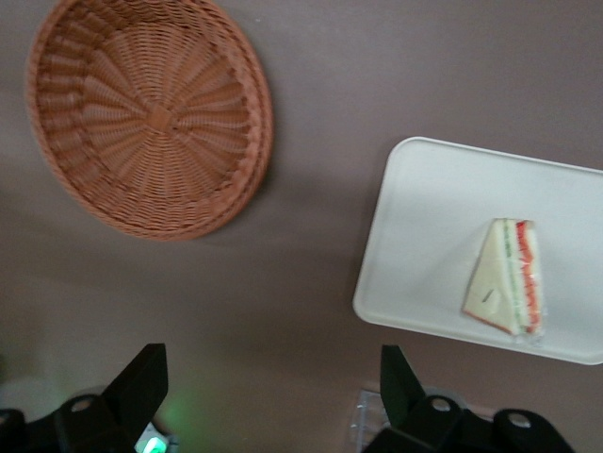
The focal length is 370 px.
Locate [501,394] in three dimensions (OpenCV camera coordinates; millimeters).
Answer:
(302, 248, 555)

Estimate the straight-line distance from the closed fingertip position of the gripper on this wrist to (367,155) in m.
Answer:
0.341

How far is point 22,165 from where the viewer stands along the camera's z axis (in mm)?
510

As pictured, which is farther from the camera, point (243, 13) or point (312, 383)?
point (312, 383)

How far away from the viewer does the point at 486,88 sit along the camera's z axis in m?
0.418

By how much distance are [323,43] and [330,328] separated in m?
0.384

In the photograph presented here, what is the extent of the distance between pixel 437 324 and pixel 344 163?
268 millimetres

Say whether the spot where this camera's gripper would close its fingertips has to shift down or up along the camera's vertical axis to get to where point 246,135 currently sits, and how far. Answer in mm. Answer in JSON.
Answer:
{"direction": "up", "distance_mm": 170}

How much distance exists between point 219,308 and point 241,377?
132 mm

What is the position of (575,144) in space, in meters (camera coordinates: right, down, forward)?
(0.320, -0.102, 0.428)

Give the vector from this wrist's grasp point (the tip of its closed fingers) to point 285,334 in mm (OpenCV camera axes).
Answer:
(-17, 105, 395)

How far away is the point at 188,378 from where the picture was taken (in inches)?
23.92

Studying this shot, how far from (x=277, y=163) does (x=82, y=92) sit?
25.9 centimetres

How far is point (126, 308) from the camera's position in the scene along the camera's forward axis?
573 millimetres

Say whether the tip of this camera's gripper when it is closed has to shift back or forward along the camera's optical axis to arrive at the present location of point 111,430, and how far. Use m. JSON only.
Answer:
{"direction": "back", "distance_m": 0.076}

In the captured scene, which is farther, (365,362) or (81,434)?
(365,362)

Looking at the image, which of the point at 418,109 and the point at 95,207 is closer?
the point at 418,109

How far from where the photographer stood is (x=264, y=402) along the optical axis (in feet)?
1.995

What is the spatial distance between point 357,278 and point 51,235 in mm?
458

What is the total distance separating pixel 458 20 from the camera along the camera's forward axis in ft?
1.309

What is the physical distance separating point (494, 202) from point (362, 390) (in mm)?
345

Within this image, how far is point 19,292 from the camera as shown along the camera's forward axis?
1.915 feet

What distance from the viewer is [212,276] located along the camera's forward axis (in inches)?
21.17

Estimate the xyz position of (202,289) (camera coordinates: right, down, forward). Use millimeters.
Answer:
(-153, 87, 547)

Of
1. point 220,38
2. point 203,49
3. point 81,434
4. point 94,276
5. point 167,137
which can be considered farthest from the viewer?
point 94,276

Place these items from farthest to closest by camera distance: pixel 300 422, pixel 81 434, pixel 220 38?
pixel 300 422
pixel 220 38
pixel 81 434

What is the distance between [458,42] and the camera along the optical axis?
0.406 metres
